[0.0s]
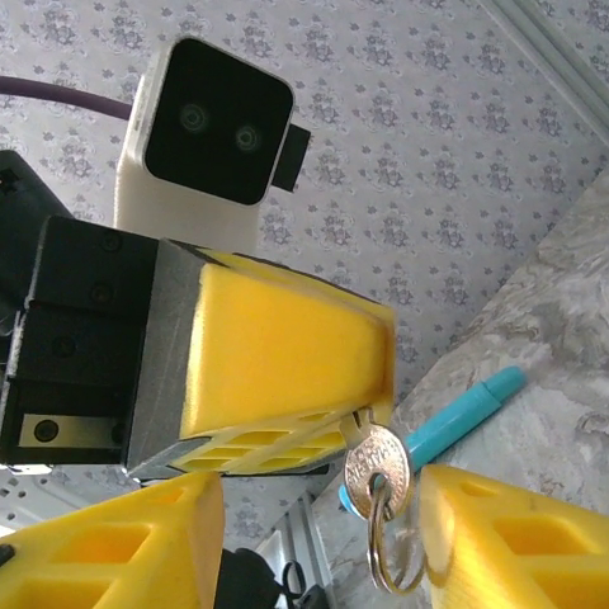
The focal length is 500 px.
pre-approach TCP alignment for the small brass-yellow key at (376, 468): 9 mm right, then 10 mm up
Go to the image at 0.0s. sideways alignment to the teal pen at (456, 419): 137 mm right
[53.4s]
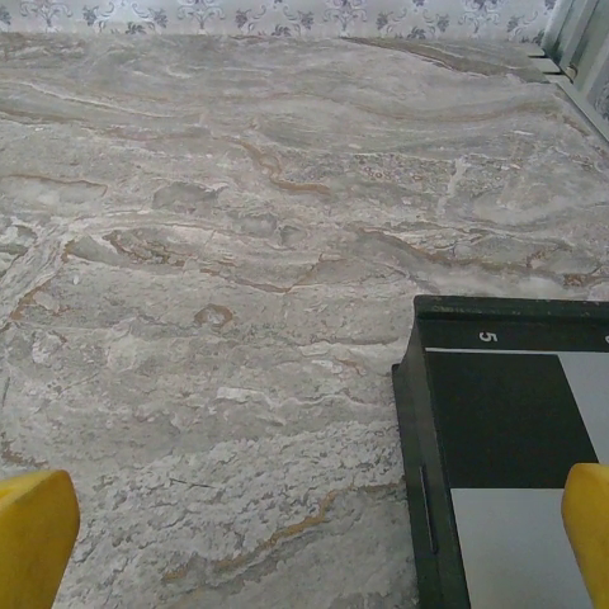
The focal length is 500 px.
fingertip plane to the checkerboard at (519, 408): 40 mm
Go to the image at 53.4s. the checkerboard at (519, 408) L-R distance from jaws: 54 mm right
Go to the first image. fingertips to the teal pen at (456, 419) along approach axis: 322 mm
